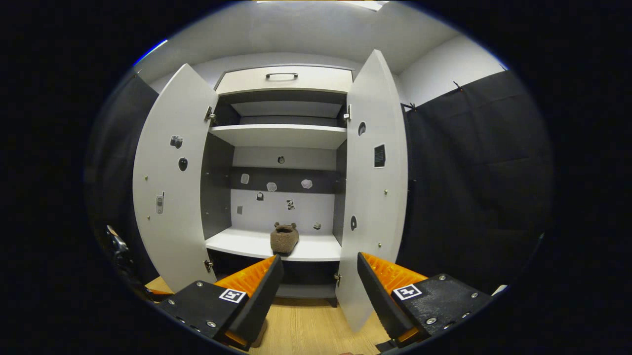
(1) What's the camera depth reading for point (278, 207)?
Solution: 77.4 cm
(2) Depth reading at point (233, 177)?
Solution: 74.4 cm
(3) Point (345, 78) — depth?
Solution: 48.8 cm
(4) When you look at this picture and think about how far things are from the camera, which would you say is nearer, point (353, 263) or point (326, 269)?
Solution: Point (353, 263)
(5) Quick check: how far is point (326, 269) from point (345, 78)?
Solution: 96.7 cm
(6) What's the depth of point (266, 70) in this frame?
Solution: 45.5 cm
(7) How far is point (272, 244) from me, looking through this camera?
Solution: 45.3 cm
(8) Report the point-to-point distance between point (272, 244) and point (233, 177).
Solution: 48.1 cm
